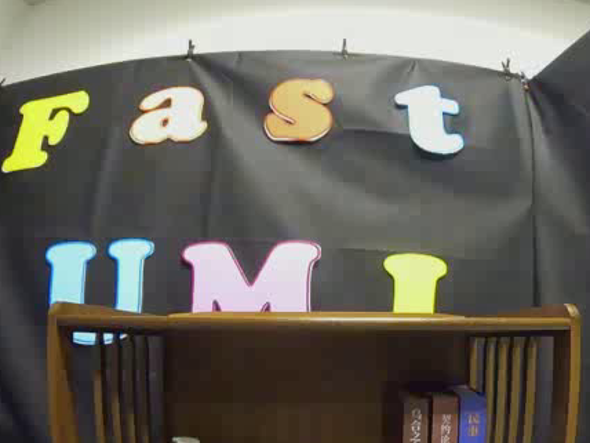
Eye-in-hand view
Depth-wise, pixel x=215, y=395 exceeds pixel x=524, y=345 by 8in.
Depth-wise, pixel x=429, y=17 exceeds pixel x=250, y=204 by 19in.
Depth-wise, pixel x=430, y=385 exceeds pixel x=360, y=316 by 8in.
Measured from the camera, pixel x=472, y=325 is 16in away.
